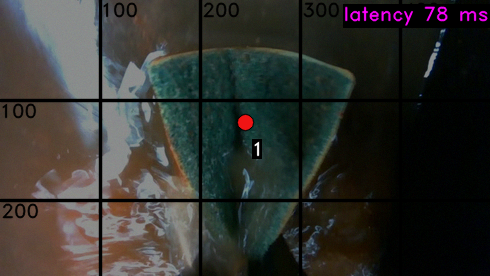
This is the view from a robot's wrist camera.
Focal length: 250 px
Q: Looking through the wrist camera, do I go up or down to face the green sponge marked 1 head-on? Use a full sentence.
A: Pointing the TCP at the green sponge marked 1 means moving it in the image up.
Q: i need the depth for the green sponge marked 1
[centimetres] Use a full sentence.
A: From the lens, the green sponge marked 1 is about 8.6 centimeters away.
